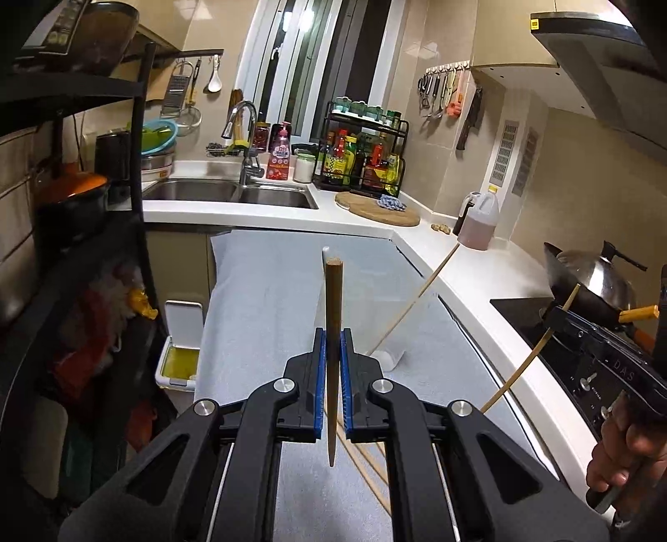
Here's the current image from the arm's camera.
**From the camera's point of view, is point <217, 389> more than 20 centimeters away? Yes or no?**
yes

**which of point <183, 149> and point <192, 289> does the camera see from farther away**
point <183, 149>

**Calculate the distance from point <144, 144> to point <234, 320>.**
roughly 91.1 centimeters

**How far off is point <263, 69> from point <192, 289>?**
roughly 114.3 centimeters

**At what distance from the camera does point <234, 320> appear?**
roughly 41.5 centimeters

**Camera-to-point <144, 144> range?**
roughly 73.7 centimeters

**Is point <389, 415> farther from the camera than point <263, 69>, or is it the other way around?**
point <263, 69>

